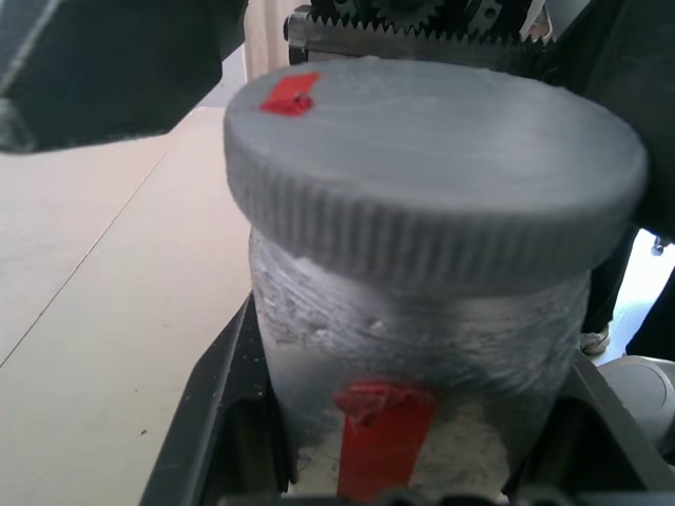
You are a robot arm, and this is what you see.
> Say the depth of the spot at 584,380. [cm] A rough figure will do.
6cm.
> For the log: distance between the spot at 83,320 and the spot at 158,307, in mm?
50mm.
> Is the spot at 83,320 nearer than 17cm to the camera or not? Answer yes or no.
No.
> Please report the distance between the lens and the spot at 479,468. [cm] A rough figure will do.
6cm.
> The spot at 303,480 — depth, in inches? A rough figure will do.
3in.
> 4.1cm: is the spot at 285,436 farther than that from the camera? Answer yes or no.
Yes.
